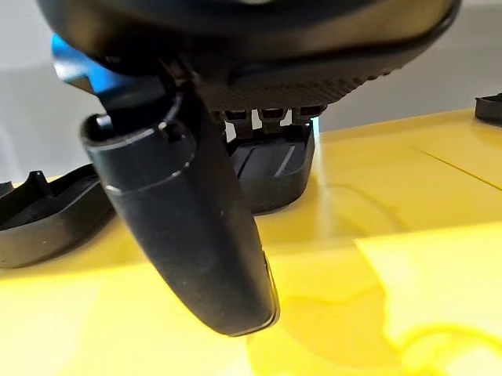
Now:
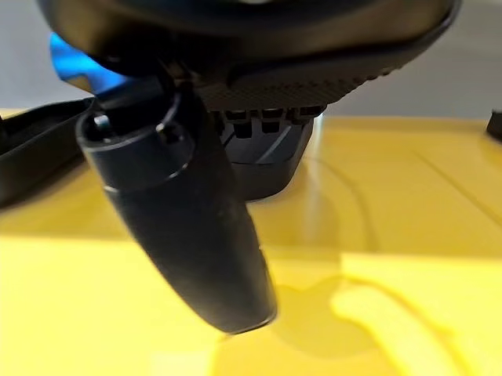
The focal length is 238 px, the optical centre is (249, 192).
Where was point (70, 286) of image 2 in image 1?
[153, 289]
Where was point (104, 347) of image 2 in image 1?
[193, 322]
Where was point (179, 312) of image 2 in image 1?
hidden
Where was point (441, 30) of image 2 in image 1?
on the gripper
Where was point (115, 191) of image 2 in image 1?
on the gripper
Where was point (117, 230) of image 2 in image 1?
hidden
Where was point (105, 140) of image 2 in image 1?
on the gripper
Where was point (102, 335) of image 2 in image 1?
[189, 316]
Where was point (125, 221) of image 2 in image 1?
on the gripper
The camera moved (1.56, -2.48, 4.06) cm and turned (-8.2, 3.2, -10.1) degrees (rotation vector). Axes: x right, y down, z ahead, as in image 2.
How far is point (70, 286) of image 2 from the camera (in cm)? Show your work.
Same point in image 1: (153, 289)
Lens distortion: small
With the camera's turn undone = (153, 289) rotated by (8.2, -3.2, 10.1) degrees = (129, 234)
Disparity in x = 129 − 70 = 59 px
Pixels from centre = 129 − 249 = -120 px
Depth = (focal length × move right − pixels from centre × move ahead) / disparity = (238 × 1.56 − (-120) × 4.06) / 59 = (371.28 − (-487.2)) / 59 = 858.48 / 59 = 14.6 cm
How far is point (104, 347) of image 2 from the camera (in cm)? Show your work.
Same point in image 1: (193, 322)
Lens distortion: small
With the camera's turn undone = (193, 322) rotated by (8.2, -3.2, 10.1) degrees = (165, 270)
Disparity in y = 270 − 347 = -77 px
Pixels from centre = 270 − 192 = 78 px
Depth = (focal length × move down − pixels from centre × move ahead) / disparity = (238 × (-2.48) − 78 × 4.06) / (-77) = (-590.24 − 316.68) / (-77) = -906.92 / (-77) = 11.8 cm
